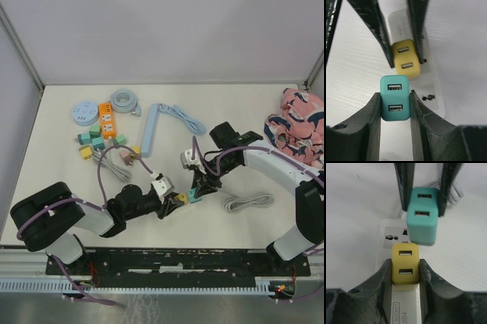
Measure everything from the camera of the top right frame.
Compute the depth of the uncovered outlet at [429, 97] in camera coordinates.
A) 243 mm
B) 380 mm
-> A
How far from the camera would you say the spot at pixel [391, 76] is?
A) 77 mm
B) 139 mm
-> B
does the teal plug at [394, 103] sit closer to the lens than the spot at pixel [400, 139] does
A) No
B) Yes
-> B
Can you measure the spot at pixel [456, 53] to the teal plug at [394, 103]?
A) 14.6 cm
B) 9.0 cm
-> A
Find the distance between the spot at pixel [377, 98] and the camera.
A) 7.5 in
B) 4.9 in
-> B
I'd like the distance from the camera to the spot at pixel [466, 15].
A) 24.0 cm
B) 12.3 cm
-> A
